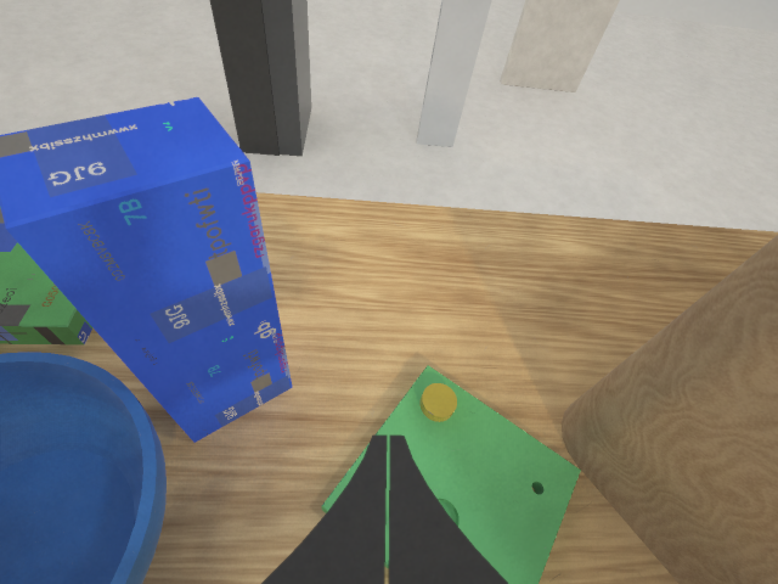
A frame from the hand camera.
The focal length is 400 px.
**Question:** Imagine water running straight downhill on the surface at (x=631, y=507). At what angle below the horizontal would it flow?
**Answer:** 90 degrees

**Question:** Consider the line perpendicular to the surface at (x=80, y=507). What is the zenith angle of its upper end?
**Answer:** 0 degrees

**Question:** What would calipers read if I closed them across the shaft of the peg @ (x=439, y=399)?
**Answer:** 2 centimetres

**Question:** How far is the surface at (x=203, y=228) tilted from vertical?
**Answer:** 0 degrees

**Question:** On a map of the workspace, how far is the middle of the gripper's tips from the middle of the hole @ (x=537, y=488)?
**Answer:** 9 centimetres

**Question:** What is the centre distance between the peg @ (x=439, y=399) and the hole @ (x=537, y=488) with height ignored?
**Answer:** 7 centimetres

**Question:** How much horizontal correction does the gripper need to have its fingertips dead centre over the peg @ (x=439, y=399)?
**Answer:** 7 centimetres

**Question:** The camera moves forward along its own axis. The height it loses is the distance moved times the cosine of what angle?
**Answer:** 38 degrees

